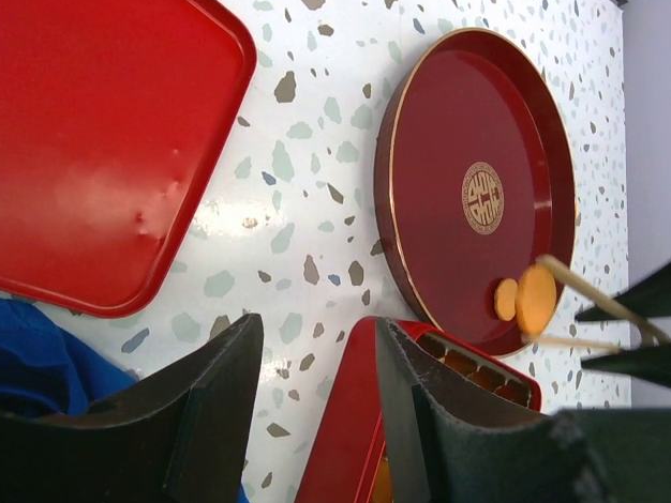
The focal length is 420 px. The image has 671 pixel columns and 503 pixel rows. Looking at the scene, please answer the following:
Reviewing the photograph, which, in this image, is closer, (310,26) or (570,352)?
(310,26)

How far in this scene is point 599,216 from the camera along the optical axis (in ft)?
1.917

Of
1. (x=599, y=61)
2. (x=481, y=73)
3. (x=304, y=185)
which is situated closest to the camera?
(x=304, y=185)

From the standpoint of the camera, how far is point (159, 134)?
22.9 cm

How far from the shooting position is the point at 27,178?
0.634 feet

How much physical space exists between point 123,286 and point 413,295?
196 mm

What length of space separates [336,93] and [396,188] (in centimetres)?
8.6

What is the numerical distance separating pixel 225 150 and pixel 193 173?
0.086ft

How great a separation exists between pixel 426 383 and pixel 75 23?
235 millimetres

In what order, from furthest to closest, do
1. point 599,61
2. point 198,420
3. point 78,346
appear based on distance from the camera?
1. point 599,61
2. point 78,346
3. point 198,420

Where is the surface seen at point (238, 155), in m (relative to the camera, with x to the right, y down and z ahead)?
(-0.060, -0.059, 0.258)

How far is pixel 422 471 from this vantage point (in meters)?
0.069

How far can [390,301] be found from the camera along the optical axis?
0.333 metres

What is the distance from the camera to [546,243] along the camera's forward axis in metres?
0.481

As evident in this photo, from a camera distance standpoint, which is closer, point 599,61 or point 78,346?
point 78,346

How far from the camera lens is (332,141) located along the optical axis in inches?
11.88

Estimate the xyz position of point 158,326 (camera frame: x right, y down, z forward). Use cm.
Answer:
(-9.7, 4.1, 22.8)

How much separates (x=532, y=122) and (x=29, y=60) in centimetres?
45.7

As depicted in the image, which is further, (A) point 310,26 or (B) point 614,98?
(B) point 614,98

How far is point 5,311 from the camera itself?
0.572 feet

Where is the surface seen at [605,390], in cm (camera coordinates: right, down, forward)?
(38.9, 20.0, 58.8)

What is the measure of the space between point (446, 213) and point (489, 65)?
0.556 ft

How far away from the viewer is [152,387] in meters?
0.082
